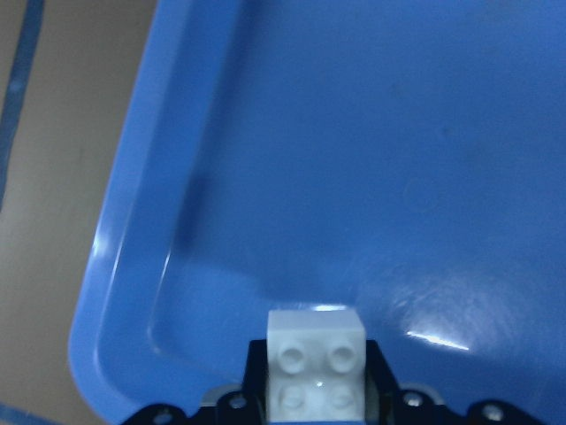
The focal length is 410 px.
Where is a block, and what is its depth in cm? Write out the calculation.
Location: (315, 347)
Opposite edges: (269, 366), (364, 366)
Size in the image = 364 - 269 = 95 px
Physical size ≈ 3.2 cm
Distance from the camera = focal length * physical size / size in the image = 410 * 3.2 / 95 = 13.8 cm
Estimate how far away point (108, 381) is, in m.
0.192
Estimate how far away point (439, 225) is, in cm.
19.0
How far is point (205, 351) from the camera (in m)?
0.207
